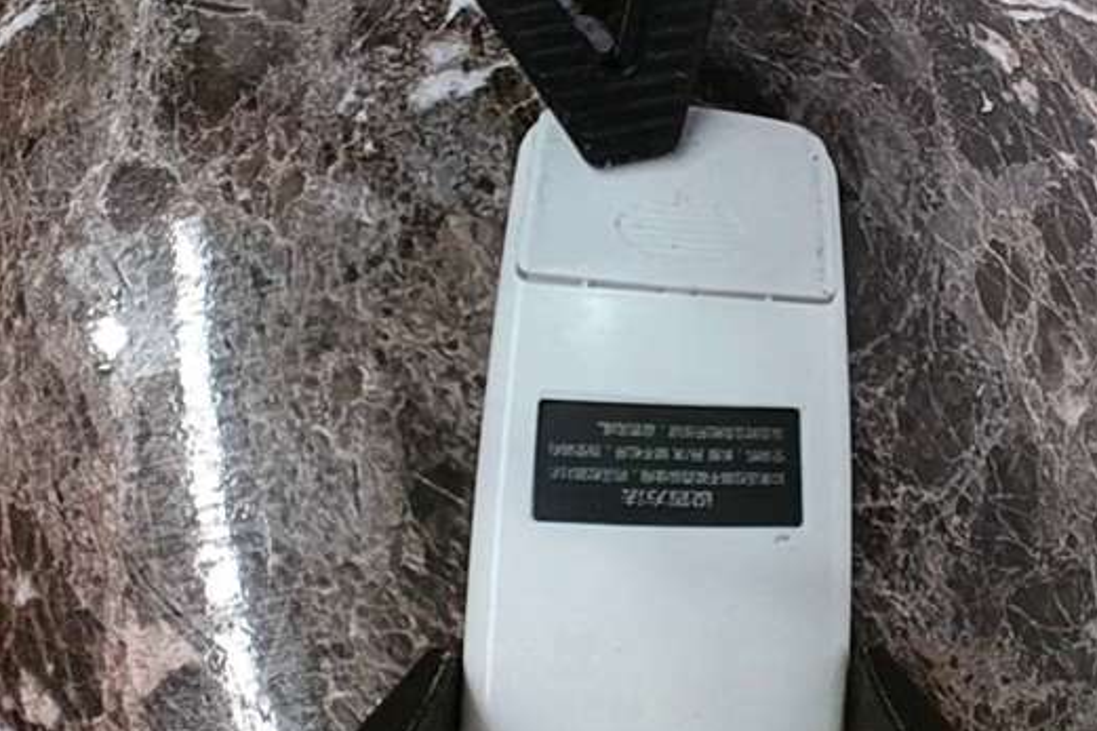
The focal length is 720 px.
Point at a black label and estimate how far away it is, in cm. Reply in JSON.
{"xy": [666, 462], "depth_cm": 9.7}
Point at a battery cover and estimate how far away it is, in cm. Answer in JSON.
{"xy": [676, 213], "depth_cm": 11.1}
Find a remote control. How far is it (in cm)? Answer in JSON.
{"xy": [672, 340], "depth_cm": 10.4}
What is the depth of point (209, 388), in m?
0.106
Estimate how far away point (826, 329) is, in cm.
10.7
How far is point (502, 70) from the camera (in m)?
0.136
